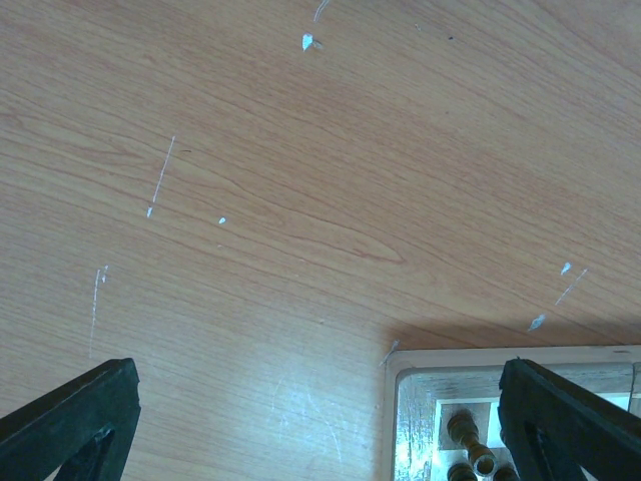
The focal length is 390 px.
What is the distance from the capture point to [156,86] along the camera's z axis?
206 mm

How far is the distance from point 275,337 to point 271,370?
0.02 metres

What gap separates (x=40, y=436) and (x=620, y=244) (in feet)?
0.98

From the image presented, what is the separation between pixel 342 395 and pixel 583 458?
0.623ft

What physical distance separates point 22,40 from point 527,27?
0.879 feet

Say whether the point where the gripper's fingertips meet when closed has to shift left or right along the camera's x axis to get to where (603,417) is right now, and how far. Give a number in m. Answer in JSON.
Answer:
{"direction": "right", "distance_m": 0.047}

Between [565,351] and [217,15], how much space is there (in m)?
0.28

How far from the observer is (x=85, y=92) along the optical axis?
203 mm

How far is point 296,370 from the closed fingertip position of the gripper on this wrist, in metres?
0.15

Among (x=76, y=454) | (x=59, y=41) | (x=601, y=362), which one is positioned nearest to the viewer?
(x=76, y=454)

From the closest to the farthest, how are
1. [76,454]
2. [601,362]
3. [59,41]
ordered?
[76,454]
[59,41]
[601,362]

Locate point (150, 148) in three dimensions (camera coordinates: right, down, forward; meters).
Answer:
(-0.090, -0.051, 0.211)

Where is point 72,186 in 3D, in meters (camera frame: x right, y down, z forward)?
(-0.132, -0.030, 0.211)

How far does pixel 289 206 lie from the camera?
222mm

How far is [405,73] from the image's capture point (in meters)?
0.21

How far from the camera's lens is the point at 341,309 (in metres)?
0.23

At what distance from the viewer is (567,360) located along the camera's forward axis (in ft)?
0.77

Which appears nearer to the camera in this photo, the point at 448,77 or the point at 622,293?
the point at 448,77

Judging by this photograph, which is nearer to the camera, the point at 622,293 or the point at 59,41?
the point at 59,41

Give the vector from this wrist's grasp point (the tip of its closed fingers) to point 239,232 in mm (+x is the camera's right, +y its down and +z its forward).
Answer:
(-44, -40, 127)

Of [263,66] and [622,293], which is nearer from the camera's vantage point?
[263,66]

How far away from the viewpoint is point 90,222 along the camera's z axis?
8.45 inches

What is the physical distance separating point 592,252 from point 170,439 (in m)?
0.29

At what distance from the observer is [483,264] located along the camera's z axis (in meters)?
0.24

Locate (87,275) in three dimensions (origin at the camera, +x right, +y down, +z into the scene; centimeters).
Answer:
(-12.9, 1.8, 21.9)

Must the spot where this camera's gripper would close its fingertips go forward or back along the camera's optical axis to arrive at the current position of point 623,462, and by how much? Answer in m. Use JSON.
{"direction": "back", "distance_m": 0.037}

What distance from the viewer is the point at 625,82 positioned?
0.741 feet
